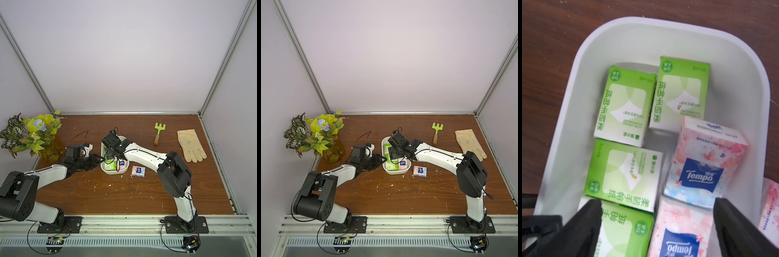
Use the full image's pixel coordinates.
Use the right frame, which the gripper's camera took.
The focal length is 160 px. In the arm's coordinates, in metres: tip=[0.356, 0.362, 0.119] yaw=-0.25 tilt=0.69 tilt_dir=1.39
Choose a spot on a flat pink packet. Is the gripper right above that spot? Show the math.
Flat pink packet: at (680, 231)
Going straight down, the gripper lands at: (656, 189)
Offset right in the picture ≈ 0.021 m
Offset up in the picture ≈ -0.034 m
Picture right, in the arm's axes = (cos(yaw), sin(yaw)) = (cos(-0.25), sin(-0.25)) = (0.969, -0.247)
Picture up, in the arm's axes = (-sin(yaw), cos(yaw)) = (0.247, 0.969)
Move = offset right * picture right + offset up * picture up = 0.021 * (0.969, -0.247) + (-0.034) * (0.247, 0.969) = (0.012, -0.038) m
Goal = tip + move = (0.356, 0.362) + (0.012, -0.038) = (0.368, 0.324) m
Length of the move = sqrt(0.012^2 + (-0.038)^2) = 0.040 m
Lined up (within 0.02 m)? 0.040 >= 0.02, so no
